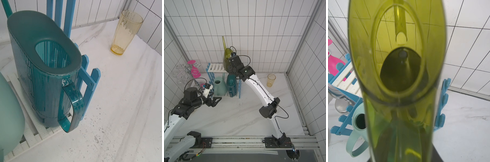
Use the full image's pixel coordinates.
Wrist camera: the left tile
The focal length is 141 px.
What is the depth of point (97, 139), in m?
0.374
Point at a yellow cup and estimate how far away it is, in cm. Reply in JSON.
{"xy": [126, 32], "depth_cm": 49.9}
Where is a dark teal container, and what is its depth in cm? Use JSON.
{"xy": [45, 68], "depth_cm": 19.9}
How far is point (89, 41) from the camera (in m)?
0.597
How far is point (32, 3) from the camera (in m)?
0.480
